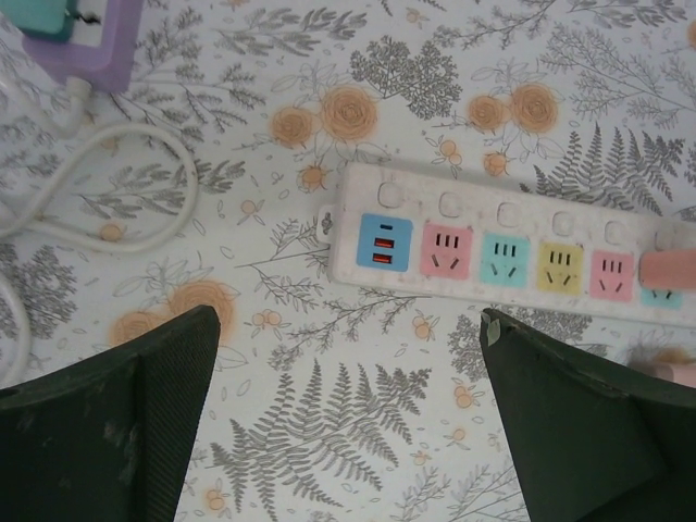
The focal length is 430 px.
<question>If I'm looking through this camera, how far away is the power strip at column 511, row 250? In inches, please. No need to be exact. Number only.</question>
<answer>11</answer>
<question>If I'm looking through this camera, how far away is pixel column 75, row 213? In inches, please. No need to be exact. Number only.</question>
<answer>11</answer>
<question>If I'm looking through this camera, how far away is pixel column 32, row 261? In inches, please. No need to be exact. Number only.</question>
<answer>11</answer>
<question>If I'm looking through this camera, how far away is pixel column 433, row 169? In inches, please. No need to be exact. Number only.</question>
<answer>12</answer>
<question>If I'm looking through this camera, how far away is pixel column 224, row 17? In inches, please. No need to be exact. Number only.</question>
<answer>12</answer>
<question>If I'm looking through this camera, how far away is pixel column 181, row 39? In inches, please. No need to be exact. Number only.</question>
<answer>11</answer>
